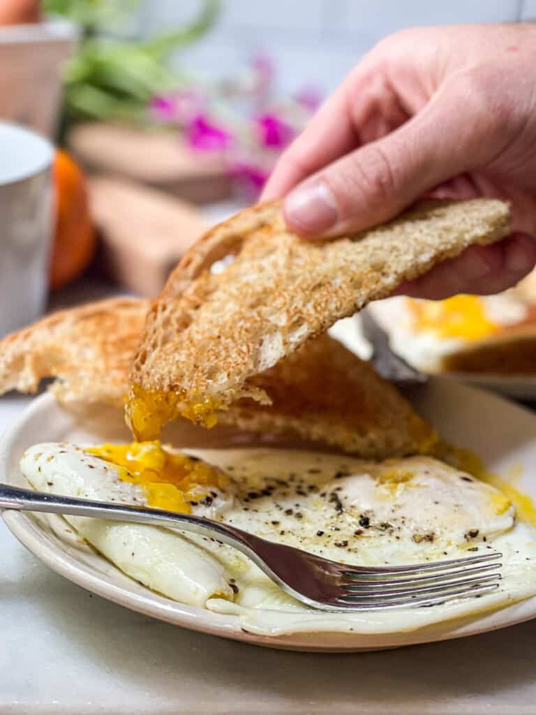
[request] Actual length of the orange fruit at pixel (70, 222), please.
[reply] 6.3 centimetres
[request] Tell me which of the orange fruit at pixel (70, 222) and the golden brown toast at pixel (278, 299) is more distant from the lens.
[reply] The orange fruit
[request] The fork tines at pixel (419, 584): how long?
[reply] 4.6 centimetres
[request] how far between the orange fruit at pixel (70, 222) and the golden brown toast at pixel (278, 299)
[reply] 23.7 centimetres
